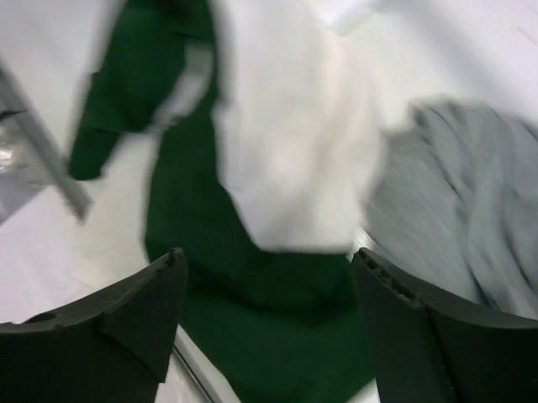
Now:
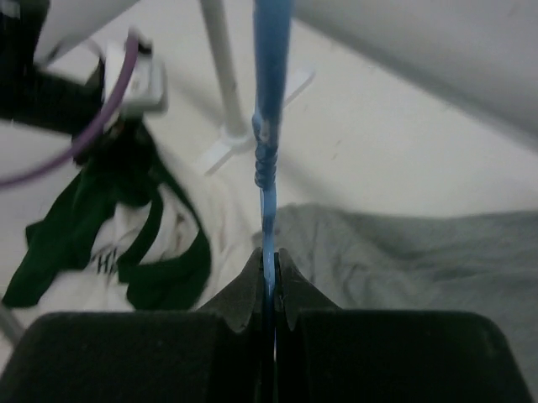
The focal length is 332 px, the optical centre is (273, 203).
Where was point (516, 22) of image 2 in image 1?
out of view
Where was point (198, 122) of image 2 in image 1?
out of view
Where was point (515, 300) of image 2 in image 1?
out of view
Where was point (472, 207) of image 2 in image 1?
out of view
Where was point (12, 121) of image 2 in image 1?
moved
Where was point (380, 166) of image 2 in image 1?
out of view
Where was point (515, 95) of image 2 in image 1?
out of view
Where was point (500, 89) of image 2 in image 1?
out of view
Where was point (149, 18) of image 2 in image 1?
out of view
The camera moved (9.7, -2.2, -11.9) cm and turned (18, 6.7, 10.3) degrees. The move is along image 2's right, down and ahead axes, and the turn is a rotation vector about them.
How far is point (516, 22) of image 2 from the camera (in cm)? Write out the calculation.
Match in image 1: out of view, so can't triangulate
Depth by eye ≈ 47.0 cm
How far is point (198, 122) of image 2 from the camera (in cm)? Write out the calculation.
Match in image 1: out of view, so can't triangulate
Depth by eye ≈ 57.1 cm
